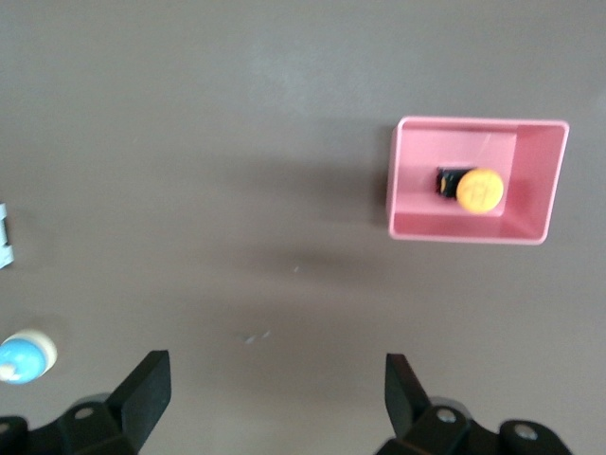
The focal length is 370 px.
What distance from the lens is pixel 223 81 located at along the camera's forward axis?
0.380 metres

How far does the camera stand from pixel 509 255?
0.416 meters

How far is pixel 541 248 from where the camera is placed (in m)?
0.412

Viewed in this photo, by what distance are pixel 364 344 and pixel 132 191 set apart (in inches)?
13.04

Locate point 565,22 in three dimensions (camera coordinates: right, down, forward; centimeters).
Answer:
(25.0, -19.9, 35.0)

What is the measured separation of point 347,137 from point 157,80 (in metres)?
0.208

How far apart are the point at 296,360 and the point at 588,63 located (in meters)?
0.453

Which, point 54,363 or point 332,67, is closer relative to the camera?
point 332,67

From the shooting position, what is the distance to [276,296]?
1.455 ft

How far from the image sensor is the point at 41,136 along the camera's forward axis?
15.92 inches

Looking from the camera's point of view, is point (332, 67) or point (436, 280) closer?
point (332, 67)

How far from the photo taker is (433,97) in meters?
0.374

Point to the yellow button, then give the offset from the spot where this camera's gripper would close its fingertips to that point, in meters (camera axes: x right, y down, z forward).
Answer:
[479,191], offset (0.161, -0.093, 0.152)

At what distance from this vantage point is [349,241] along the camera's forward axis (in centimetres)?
42.1

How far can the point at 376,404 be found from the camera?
47.9cm

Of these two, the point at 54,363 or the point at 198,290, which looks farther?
the point at 54,363

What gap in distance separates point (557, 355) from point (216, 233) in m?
0.441

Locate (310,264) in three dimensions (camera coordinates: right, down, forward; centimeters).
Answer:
(0.5, 4.2, 43.1)
